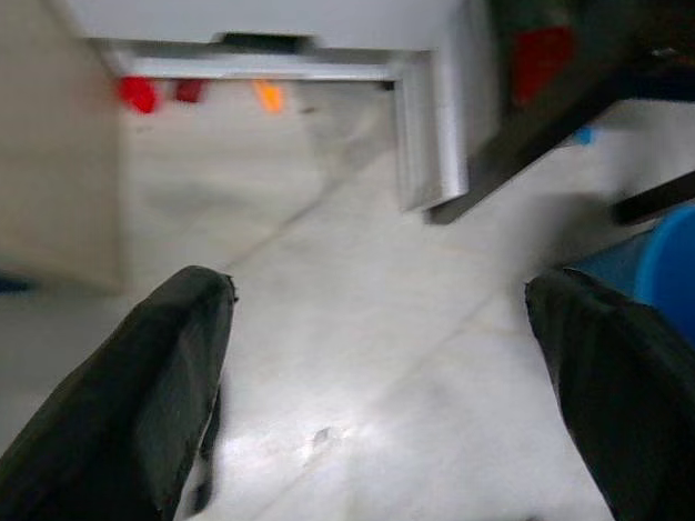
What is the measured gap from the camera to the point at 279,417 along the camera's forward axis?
624mm

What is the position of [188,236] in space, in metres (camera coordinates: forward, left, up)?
(0.623, 0.219, 0.034)

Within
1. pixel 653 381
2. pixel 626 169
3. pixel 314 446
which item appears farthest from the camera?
pixel 626 169

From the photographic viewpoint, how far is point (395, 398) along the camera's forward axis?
0.645 metres

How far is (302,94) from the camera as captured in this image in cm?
64.9

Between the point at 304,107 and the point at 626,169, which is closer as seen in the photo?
the point at 304,107

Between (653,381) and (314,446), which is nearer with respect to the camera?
(653,381)

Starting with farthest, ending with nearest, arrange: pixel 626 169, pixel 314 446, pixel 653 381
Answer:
pixel 626 169, pixel 314 446, pixel 653 381

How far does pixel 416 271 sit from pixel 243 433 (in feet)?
1.092

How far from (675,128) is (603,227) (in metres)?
0.246

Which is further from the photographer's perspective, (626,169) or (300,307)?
(626,169)

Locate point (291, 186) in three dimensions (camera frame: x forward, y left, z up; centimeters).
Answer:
(64.8, 8.0, 10.7)

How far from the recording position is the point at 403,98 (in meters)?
0.633

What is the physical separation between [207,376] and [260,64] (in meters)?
0.624

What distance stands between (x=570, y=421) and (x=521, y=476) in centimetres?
67.8

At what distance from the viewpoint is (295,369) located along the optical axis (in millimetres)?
636

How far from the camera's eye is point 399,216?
0.673 meters

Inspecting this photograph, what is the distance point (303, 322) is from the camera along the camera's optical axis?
64.9 centimetres

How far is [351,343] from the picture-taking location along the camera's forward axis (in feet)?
2.150

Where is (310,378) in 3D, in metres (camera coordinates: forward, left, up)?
(0.636, 0.052, -0.165)

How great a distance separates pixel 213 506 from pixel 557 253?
64.0 cm

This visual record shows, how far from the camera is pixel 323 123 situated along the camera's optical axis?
0.656 meters

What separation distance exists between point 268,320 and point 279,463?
0.194 metres
